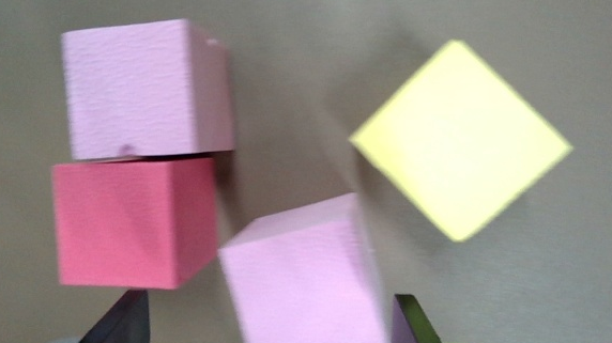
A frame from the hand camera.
[INFO] the yellow block at (x=459, y=142) offset left or right of the jaws: right: 7.6 centimeters
[INFO] tip-to-pink block at (x=148, y=89) offset: left: 5.7 centimeters / up: 9.1 centimeters / forward: 2.9 centimeters
[INFO] depth reading for the pinkish block at (x=136, y=220): 19.0 centimeters
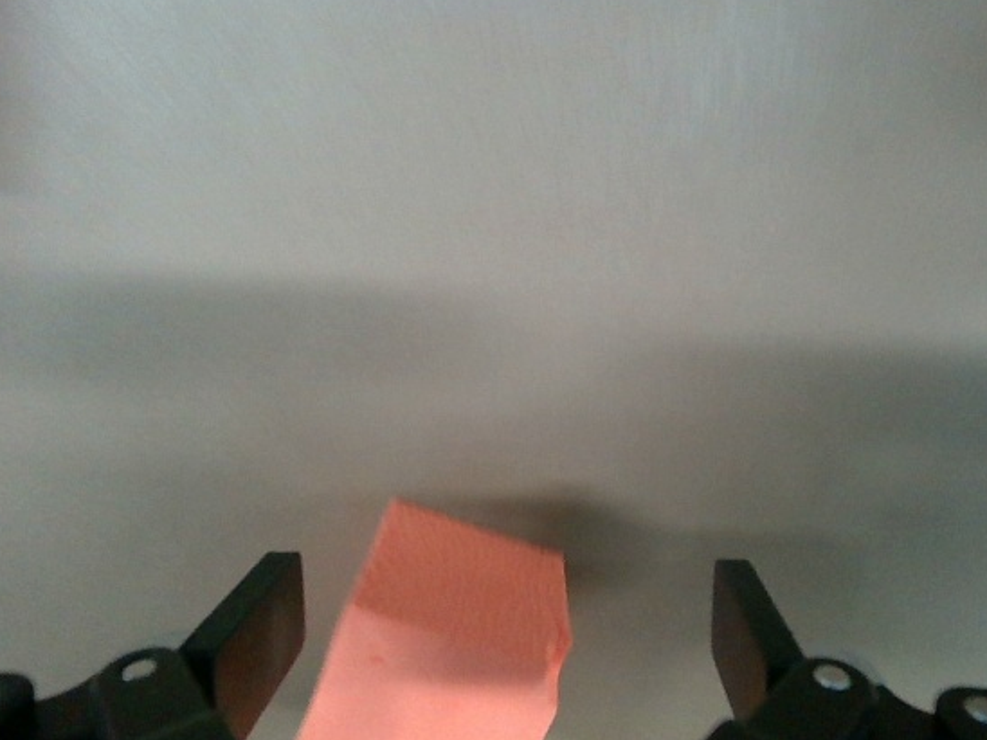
[INFO] the orange block at (x=452, y=632) offset left or right of the jaws: left: 1.2 centimeters
[INFO] depth reading for the orange block at (x=452, y=632): 15.5 centimeters
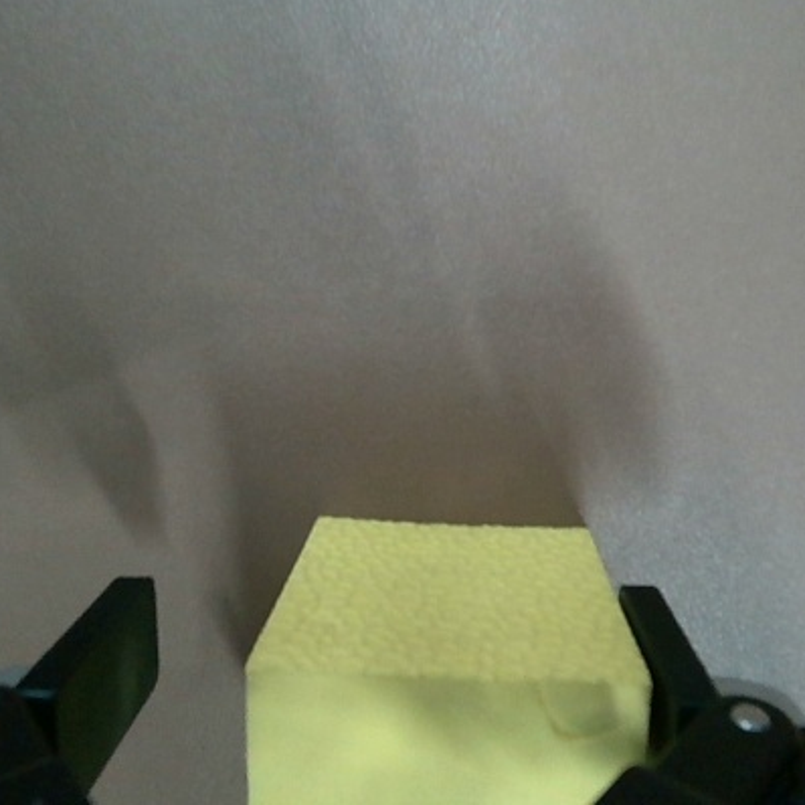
[INFO] the yellow block at (x=456, y=664) offset left or right of the jaws: right: 1.3 centimeters
[INFO] depth reading for the yellow block at (x=456, y=664): 11.8 centimeters
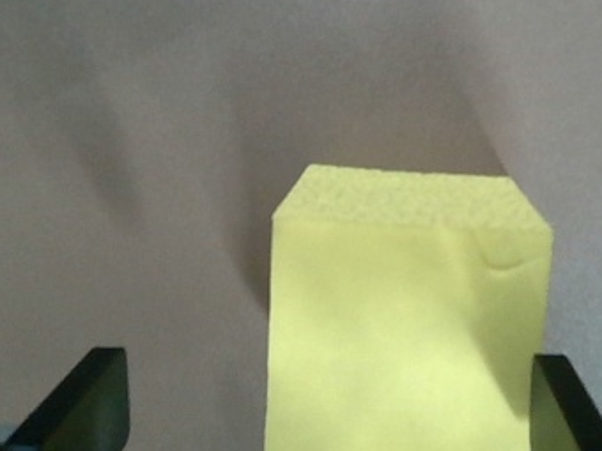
[INFO] the yellow block at (x=409, y=282) offset left or right of the jaws: right: 1.8 centimeters
[INFO] depth reading for the yellow block at (x=409, y=282): 14.6 centimeters
